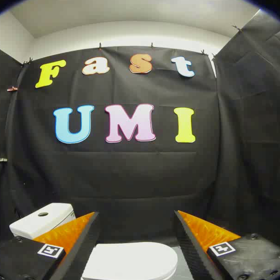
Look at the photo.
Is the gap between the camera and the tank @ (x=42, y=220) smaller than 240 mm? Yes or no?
no
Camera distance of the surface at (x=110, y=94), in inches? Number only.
44.0
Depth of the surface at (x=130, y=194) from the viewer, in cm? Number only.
91.7
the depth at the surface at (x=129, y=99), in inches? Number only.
43.7
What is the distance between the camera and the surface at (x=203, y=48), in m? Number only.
1.391
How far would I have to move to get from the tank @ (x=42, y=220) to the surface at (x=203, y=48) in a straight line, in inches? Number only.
86.5
